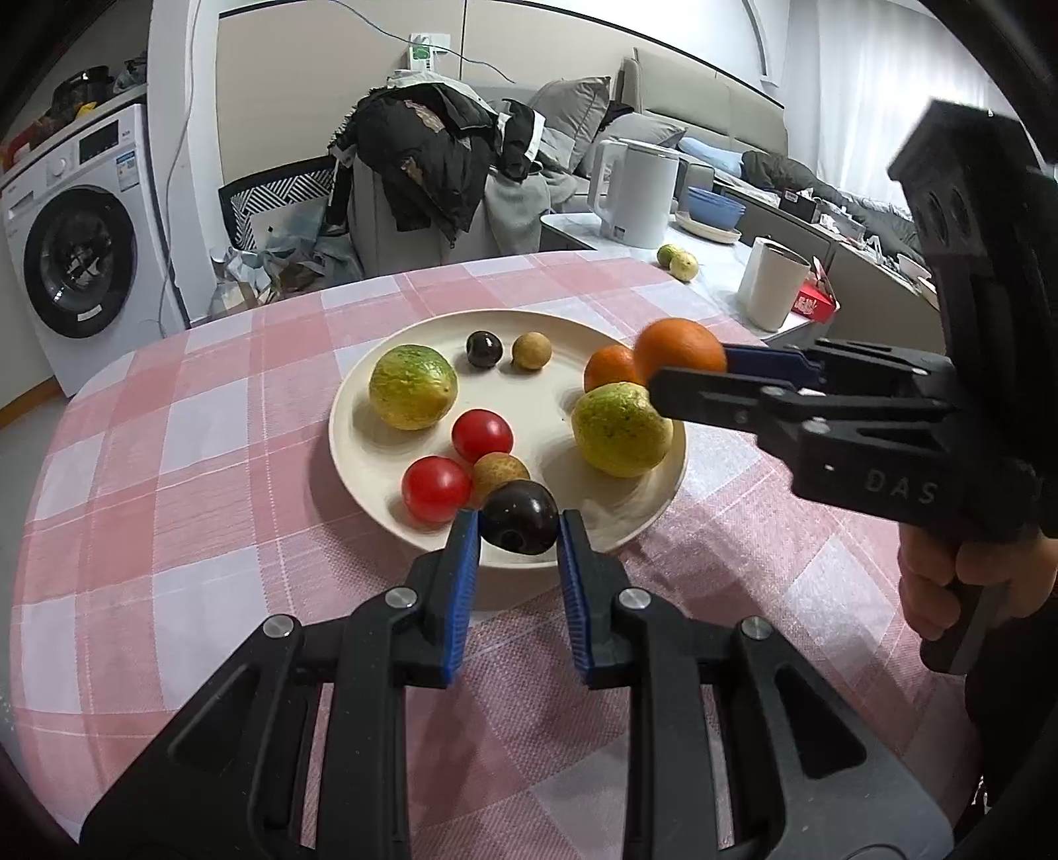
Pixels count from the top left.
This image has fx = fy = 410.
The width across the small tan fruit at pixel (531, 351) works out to 2.8cm.
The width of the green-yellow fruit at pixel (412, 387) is 4.9cm.
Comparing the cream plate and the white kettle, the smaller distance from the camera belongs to the cream plate.
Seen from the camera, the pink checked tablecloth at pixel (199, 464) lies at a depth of 21.0cm.
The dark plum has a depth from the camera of 12.5cm.
